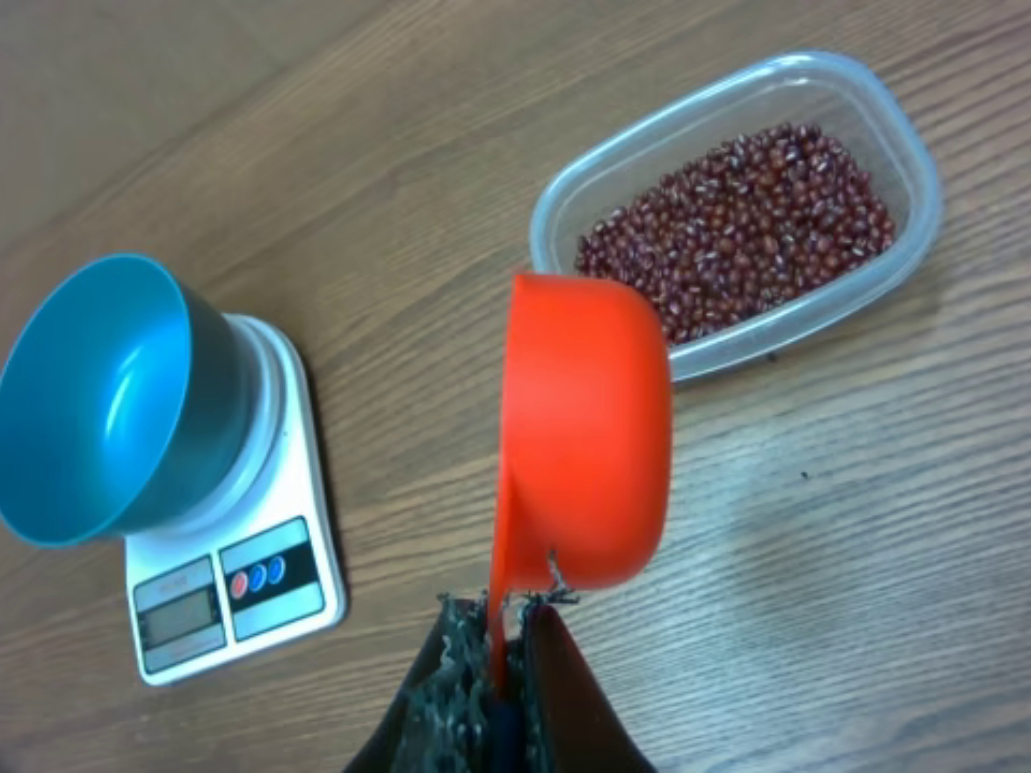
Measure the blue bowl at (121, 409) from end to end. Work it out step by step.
True size ~ 16.3 cm
Edges: (16, 533), (203, 304)
Size in pixels = sqrt((203 - 16)**2 + (533 - 304)**2) = 296 px
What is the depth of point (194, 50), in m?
0.54
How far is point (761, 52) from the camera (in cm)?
38.3
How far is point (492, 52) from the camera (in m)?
0.47
